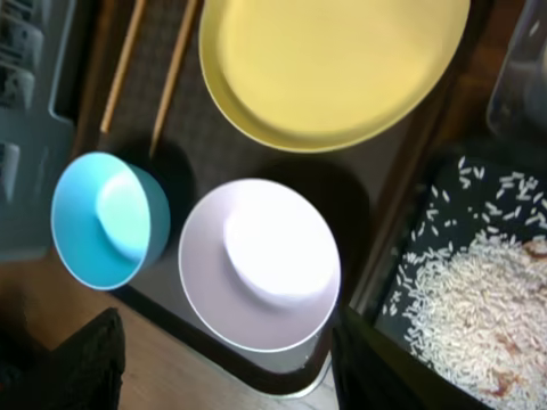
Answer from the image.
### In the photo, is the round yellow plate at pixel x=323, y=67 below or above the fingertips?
In the photo, the round yellow plate at pixel x=323, y=67 is above the fingertips.

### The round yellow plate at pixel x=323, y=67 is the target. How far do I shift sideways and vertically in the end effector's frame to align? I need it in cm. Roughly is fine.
It's 8 cm right and 5 cm up in the gripper's frame.

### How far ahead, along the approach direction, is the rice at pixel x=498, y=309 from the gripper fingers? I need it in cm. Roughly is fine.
11 cm ahead.

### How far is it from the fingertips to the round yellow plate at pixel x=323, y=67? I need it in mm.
Around 239 mm, I'd say.

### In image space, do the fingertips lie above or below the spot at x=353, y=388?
In the photo, the fingertips are above the spot at x=353, y=388.

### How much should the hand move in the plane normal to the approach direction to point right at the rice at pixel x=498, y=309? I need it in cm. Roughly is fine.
The sideways and vertical offset from the gripper's axis to the rice at pixel x=498, y=309 is 17 cm right and 8 cm down.

